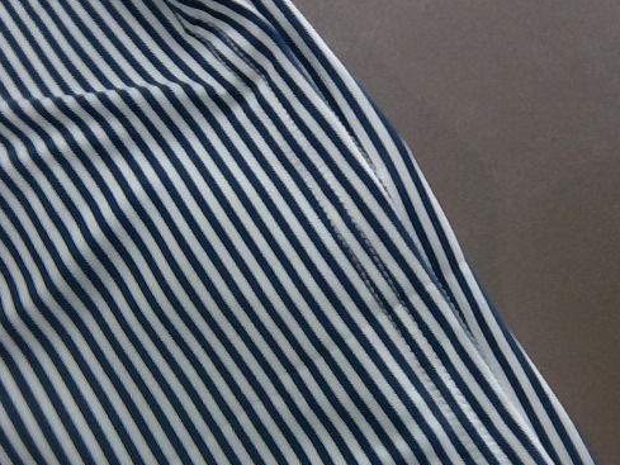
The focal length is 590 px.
Figure out whether the spot at pixel x=481, y=4 or the spot at pixel x=416, y=458 is nearer the camera.
Answer:
The spot at pixel x=416, y=458.
Depth reading at the spot at pixel x=88, y=337? No need to be exact.
Answer:
20 cm.
How far does the spot at pixel x=98, y=292 lie from the point of view of this shot? No need to be exact.
Answer:
20 cm.
If you stretched a string from the spot at pixel x=444, y=208 straight to the spot at pixel x=53, y=407, how long would it be? No need to be exact.
Answer:
15 cm.
